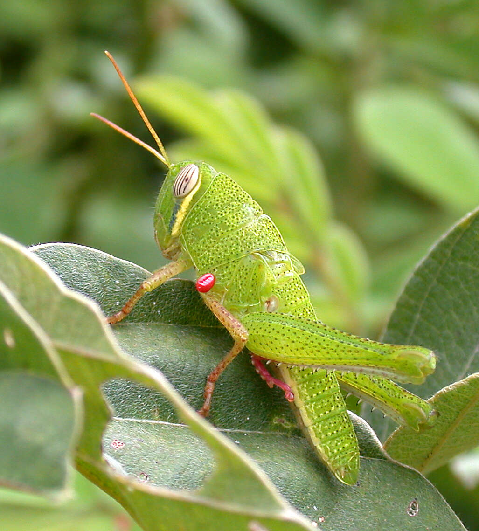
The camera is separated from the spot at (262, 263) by 3 in.
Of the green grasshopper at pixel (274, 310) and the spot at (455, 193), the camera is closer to the green grasshopper at pixel (274, 310).
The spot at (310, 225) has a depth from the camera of 5 in.
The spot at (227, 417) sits 3 in from the camera.
